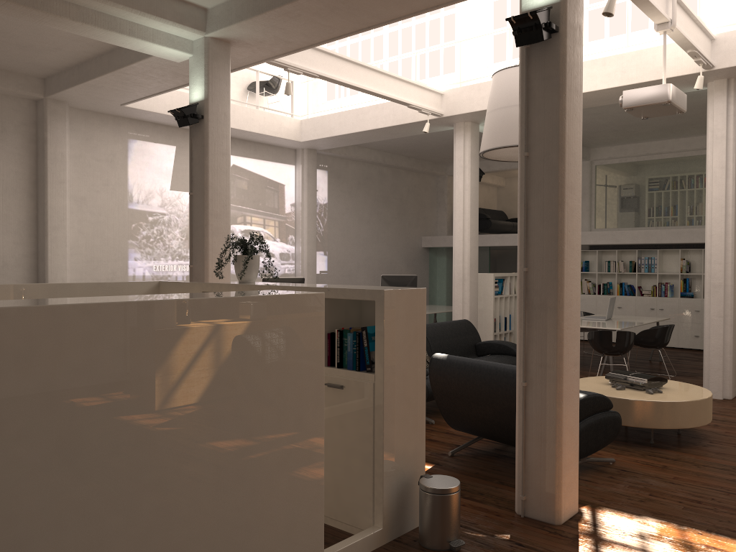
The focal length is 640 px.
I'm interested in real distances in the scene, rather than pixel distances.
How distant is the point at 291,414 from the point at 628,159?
1569 cm

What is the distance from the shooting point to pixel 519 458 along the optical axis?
5338 mm

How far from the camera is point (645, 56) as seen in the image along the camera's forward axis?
10005 millimetres

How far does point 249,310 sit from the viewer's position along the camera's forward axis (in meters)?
3.78

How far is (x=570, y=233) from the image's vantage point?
518 cm

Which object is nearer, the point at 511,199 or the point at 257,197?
the point at 257,197

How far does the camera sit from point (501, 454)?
705 cm

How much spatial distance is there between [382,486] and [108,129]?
10300 mm

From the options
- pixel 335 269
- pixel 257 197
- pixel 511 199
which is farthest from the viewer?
pixel 511 199

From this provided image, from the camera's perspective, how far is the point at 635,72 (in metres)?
10.1

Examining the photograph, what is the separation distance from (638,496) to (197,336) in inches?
174

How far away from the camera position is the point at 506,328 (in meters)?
14.2

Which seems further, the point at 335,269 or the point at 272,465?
the point at 335,269

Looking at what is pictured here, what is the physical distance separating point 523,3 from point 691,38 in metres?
4.61

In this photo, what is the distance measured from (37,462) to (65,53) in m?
8.77

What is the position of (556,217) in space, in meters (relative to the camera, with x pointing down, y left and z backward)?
(-0.47, -1.51, -5.10)

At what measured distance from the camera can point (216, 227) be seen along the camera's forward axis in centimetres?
829

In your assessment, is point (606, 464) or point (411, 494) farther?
point (606, 464)

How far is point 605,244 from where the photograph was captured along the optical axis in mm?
16864

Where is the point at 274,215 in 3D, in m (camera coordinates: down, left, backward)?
(-1.48, 2.30, -15.75)

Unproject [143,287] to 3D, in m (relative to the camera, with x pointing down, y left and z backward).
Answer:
(0.11, 2.31, -6.57)

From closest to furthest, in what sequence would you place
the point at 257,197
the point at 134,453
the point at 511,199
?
the point at 134,453 → the point at 257,197 → the point at 511,199

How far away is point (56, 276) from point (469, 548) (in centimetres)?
943
